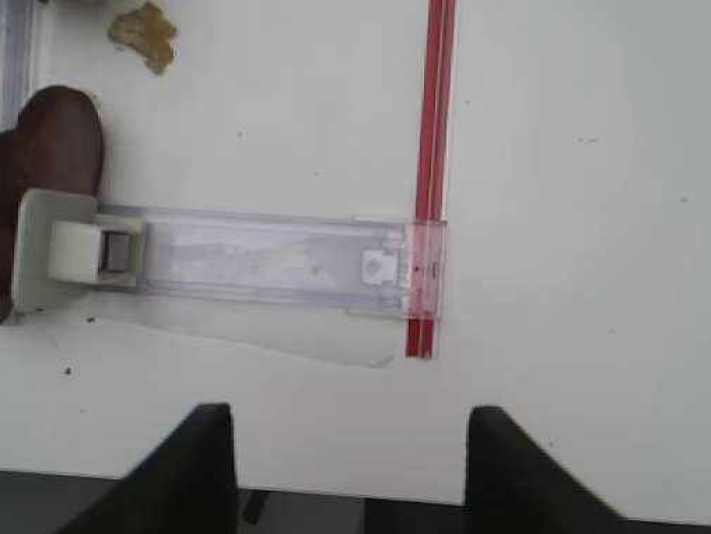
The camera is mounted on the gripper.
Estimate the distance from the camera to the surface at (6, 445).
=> roughly 10.8 inches
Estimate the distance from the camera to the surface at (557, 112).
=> roughly 10.4 inches
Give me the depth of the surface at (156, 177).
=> roughly 10.6 inches
